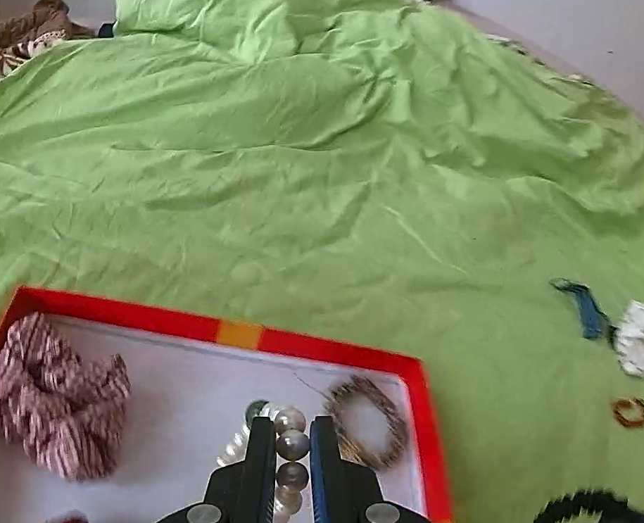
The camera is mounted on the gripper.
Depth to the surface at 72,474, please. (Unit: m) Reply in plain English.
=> 0.151 m.
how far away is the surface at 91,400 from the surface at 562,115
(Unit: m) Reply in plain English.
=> It comes to 0.617 m.
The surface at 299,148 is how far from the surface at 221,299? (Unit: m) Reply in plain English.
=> About 0.221 m, straight-line.
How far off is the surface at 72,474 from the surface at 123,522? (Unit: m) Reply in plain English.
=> About 0.041 m apart.
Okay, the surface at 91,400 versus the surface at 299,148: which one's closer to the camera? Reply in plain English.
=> That would be the surface at 91,400.
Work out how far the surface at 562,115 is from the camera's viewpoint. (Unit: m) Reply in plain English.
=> It's roughly 0.509 m from the lens.
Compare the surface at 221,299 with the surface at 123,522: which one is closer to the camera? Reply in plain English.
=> I'd say the surface at 123,522.
